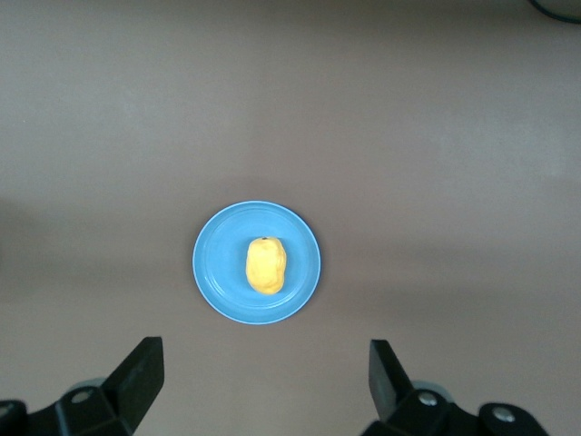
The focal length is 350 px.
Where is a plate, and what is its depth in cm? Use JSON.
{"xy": [219, 261], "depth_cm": 56.1}
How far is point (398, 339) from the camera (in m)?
0.584
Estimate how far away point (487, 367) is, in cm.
58.9
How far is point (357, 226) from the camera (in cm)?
55.8
